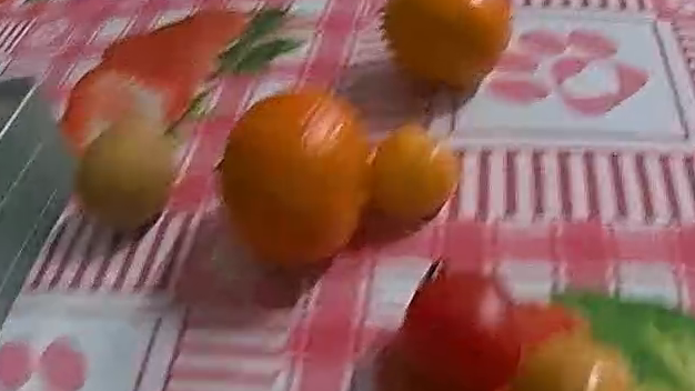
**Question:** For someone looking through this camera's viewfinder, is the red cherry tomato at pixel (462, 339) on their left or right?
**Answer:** Right.

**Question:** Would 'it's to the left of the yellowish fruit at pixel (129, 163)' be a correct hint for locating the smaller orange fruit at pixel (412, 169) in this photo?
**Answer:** No.

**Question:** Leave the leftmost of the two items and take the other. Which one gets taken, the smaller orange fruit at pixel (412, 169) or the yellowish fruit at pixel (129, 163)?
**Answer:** The smaller orange fruit.

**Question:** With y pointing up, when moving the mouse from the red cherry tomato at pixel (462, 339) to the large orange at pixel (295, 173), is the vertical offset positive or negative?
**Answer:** Positive.

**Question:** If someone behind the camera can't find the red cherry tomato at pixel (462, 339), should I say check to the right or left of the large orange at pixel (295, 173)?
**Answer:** Right.

